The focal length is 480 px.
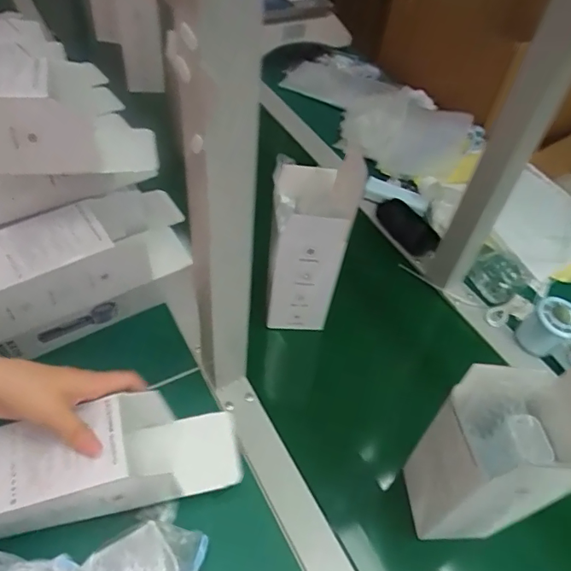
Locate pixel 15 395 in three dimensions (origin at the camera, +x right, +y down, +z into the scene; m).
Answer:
(-0.207, 0.085, 0.370)

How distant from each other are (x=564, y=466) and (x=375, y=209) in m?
0.518

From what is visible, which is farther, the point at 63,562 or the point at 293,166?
the point at 293,166

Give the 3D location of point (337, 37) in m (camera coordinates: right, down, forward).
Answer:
(0.115, -0.546, 1.062)

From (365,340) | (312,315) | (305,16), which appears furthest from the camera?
(305,16)

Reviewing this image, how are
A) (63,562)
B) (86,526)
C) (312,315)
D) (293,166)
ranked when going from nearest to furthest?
(63,562) → (86,526) → (293,166) → (312,315)

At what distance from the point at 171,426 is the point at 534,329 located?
0.458m

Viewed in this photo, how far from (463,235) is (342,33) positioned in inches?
25.54

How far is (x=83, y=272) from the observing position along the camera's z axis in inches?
19.10

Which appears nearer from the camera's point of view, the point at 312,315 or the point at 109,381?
the point at 109,381

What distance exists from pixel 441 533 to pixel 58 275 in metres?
0.440

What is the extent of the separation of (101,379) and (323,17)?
3.055 ft

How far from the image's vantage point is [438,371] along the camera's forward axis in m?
0.702

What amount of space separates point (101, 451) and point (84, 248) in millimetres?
197

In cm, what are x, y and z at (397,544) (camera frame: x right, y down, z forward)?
(19.8, 46.0, 84.4)

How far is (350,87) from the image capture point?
1003 mm

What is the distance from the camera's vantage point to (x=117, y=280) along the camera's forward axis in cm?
51.8

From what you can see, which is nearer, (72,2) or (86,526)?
(86,526)

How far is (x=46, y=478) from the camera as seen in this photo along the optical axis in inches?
15.34

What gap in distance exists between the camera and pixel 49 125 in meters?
0.413

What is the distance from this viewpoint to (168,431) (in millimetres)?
469

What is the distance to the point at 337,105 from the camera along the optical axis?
959 mm

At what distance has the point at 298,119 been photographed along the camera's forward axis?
91.4 centimetres
